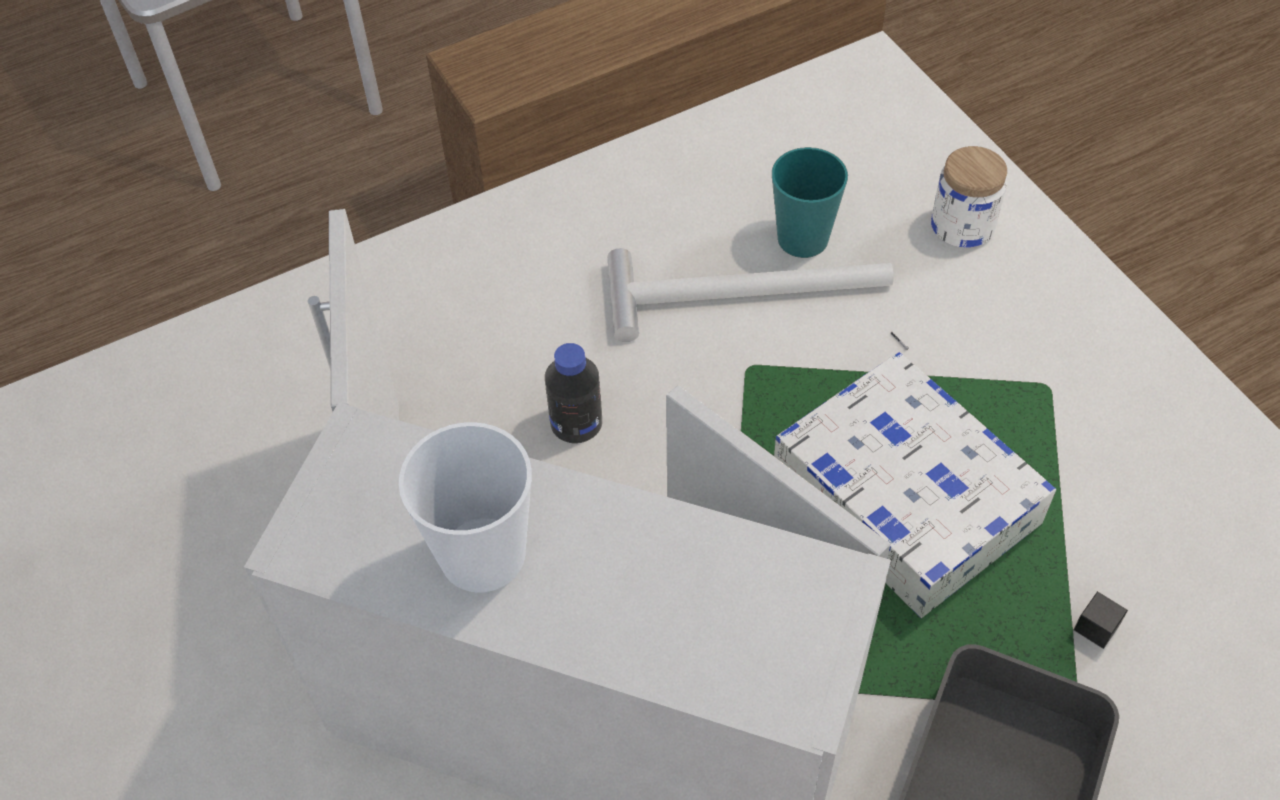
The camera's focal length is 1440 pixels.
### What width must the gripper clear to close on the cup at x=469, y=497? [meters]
Around 0.09 m.

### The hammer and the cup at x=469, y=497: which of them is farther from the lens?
The hammer.

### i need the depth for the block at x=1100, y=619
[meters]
Around 1.29 m.

